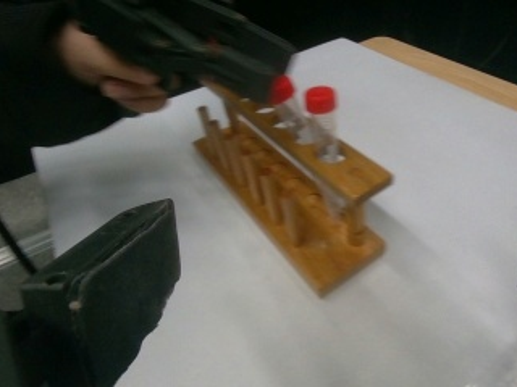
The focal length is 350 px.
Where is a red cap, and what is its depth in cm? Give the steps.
Location: (322, 105)
Endpoints: (306, 99), (335, 99)
Apparent size = 335 − 306 = 29 px
Real size ≈ 1.8 cm
Depth = focal length × real size ÷ apparent size = 350 × 1.8 ÷ 29 = 21.7 cm
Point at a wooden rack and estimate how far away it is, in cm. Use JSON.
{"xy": [269, 187], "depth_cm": 26.9}
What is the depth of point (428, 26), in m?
1.504
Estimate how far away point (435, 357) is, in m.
0.228
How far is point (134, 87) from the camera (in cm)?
25.2
